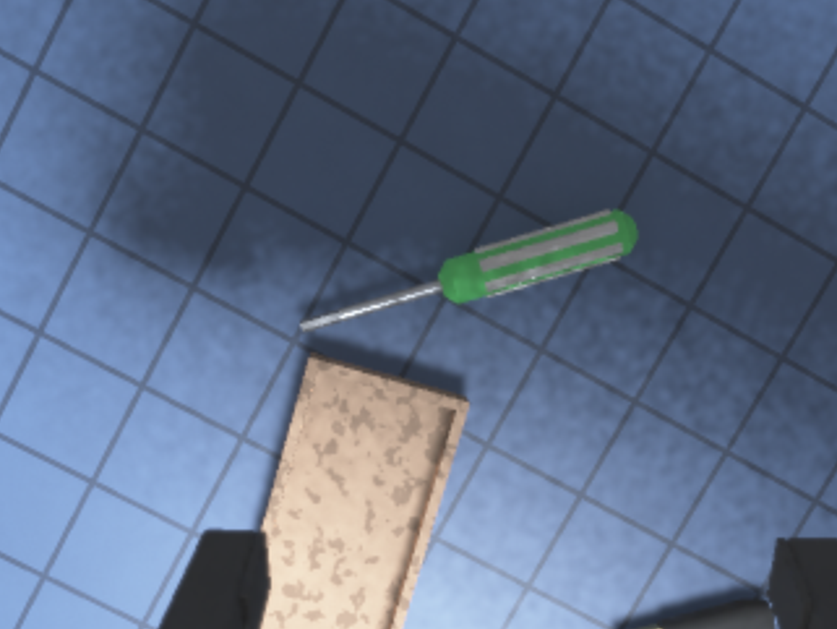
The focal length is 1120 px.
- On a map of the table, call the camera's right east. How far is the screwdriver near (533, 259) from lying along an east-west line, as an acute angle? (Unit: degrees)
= 16
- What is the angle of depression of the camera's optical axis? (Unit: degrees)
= 85
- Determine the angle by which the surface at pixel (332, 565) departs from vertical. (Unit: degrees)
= 90
